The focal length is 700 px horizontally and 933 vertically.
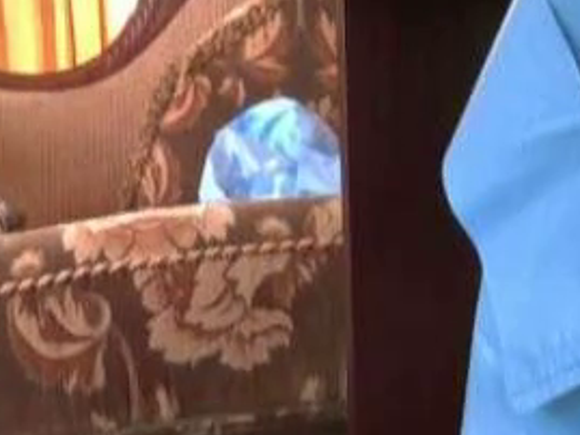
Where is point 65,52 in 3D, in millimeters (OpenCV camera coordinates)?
(-760, -422, 2310)

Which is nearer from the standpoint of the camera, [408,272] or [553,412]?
[553,412]

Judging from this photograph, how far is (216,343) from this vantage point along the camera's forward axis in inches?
34.84

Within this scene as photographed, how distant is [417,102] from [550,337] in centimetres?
37.5

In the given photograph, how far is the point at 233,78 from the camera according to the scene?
153.7 cm

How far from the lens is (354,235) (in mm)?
629

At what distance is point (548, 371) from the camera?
0.913 feet

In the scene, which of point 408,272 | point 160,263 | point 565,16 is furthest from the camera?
point 160,263

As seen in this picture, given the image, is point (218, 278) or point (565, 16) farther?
point (218, 278)

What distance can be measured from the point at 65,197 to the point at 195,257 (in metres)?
0.845

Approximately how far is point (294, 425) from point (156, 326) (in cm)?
20.3

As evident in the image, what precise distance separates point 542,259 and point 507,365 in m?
0.034

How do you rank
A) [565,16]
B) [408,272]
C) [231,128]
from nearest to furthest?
1. [565,16]
2. [408,272]
3. [231,128]

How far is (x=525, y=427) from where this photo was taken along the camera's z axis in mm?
303

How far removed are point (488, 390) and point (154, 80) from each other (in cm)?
156.9

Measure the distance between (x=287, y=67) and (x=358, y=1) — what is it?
95.6 cm

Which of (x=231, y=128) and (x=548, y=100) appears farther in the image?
(x=231, y=128)

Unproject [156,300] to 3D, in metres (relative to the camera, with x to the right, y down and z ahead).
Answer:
(-0.171, 0.079, 0.878)

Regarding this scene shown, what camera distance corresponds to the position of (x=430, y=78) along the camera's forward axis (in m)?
0.636

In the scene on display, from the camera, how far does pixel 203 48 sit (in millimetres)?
1566

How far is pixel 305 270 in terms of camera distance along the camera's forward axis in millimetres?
921

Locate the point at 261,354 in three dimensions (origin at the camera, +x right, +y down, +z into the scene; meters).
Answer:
(-0.038, 0.131, 0.894)

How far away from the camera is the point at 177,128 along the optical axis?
1486mm
